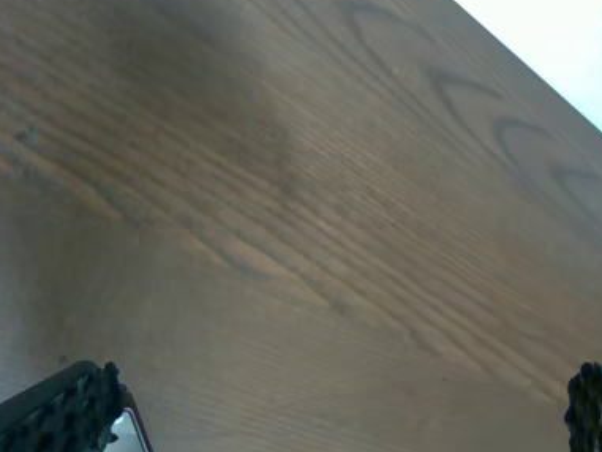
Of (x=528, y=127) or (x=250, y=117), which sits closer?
(x=250, y=117)

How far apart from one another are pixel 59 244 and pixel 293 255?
15.2cm

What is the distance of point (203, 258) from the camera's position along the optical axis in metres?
0.347

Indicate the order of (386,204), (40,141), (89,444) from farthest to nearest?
(386,204)
(40,141)
(89,444)

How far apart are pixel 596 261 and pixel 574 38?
0.842ft

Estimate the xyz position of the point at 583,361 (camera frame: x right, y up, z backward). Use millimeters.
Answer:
(309, -148, -537)

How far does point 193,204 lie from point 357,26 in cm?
22.4

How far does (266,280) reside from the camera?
0.367 metres

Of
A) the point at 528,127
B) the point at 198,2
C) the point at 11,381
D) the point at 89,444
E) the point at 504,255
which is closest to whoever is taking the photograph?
the point at 89,444

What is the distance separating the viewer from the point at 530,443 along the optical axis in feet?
1.563

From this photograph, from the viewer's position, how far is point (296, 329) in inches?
14.69

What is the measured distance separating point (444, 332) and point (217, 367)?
207mm

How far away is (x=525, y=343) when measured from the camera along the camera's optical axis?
1.620 feet

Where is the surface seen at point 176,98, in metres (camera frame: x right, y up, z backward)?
(-0.084, 0.086, -0.354)

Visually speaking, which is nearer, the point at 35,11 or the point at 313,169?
the point at 35,11

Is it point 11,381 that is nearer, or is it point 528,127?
point 11,381

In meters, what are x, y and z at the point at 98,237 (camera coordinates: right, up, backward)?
(-0.120, -0.007, -0.317)

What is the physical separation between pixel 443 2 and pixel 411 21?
0.058m

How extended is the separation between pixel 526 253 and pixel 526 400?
0.145m

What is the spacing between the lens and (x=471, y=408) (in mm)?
446

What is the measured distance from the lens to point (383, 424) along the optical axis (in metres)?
0.397

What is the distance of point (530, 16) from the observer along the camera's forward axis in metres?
0.508

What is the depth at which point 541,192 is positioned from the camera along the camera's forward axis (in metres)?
0.543
